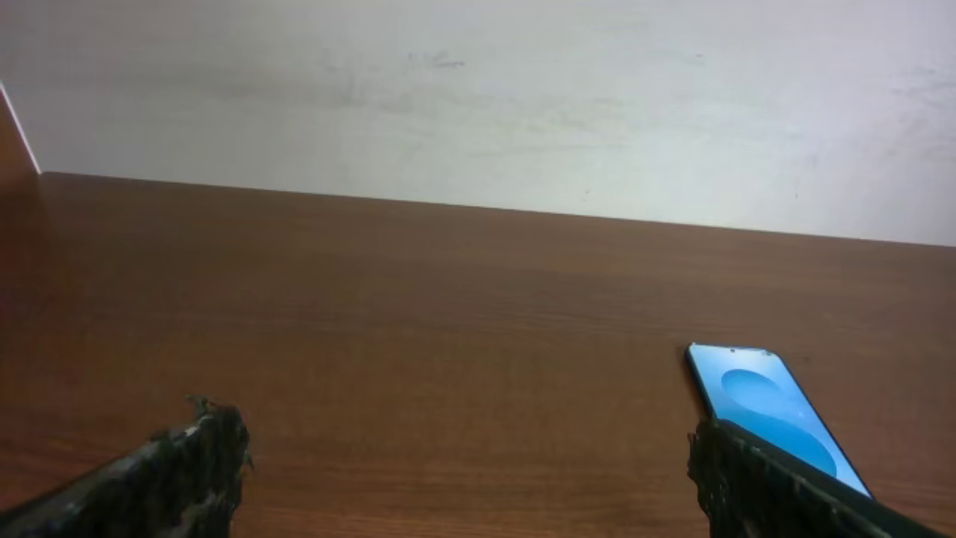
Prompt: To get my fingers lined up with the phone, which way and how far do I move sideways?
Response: Right: 7.9 inches.

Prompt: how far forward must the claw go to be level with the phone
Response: About 8.2 inches.

